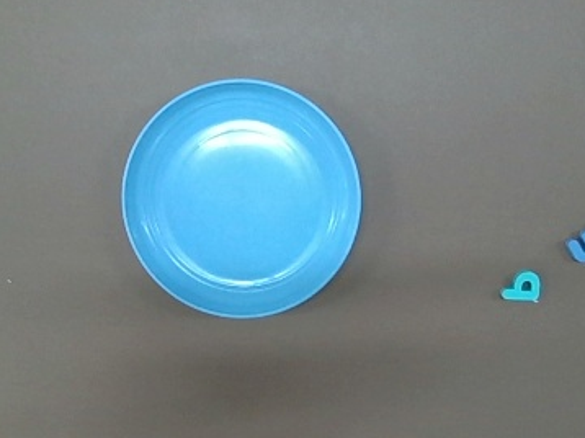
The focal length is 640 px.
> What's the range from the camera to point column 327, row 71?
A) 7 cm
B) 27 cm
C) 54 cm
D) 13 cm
C
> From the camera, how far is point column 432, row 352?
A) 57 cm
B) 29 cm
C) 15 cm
A
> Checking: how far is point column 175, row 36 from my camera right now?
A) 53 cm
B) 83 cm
A
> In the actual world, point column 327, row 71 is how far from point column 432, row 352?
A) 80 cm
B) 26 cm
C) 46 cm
B
